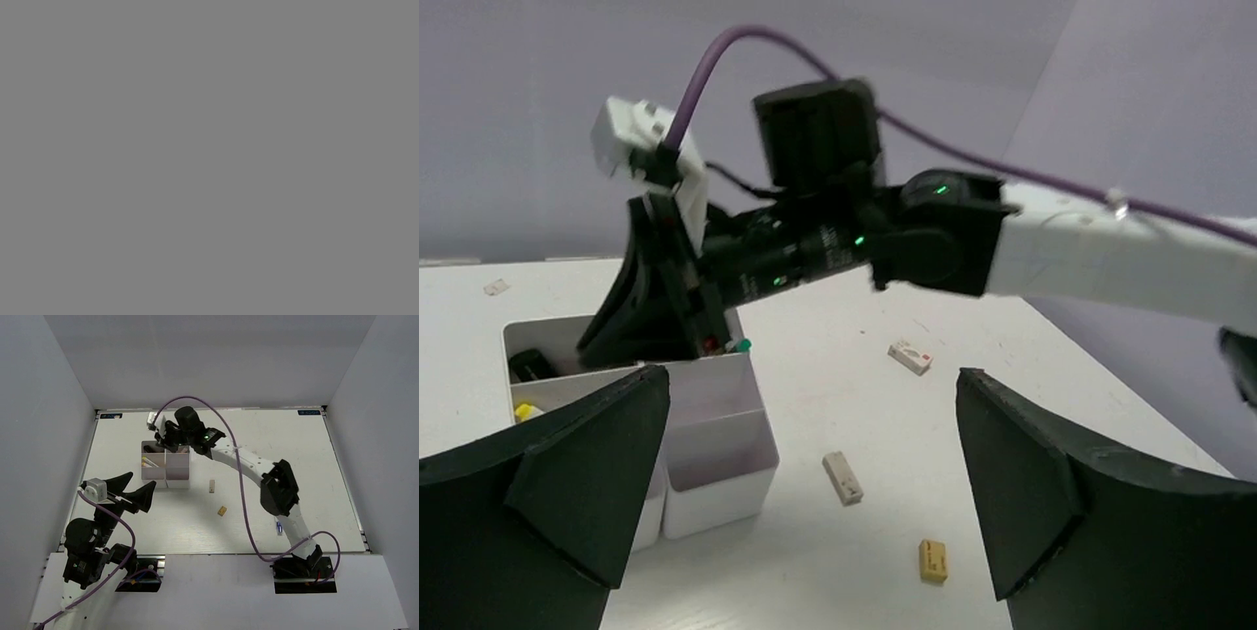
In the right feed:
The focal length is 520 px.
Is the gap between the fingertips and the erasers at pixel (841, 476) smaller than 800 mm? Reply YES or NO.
YES.

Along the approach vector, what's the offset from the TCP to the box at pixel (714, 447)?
About 117 mm.

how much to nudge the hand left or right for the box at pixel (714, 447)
Just about 95 mm left.

